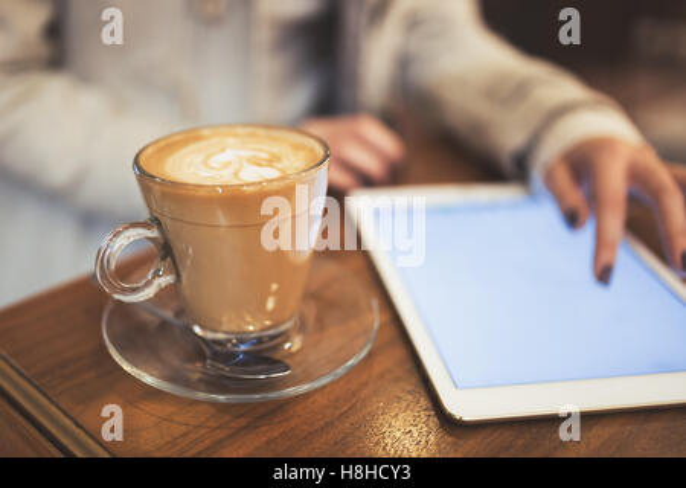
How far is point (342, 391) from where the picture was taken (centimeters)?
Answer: 39.3
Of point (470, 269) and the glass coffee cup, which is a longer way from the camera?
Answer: point (470, 269)
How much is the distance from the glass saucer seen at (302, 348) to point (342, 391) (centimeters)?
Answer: 3.6
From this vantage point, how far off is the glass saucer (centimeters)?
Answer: 41.8
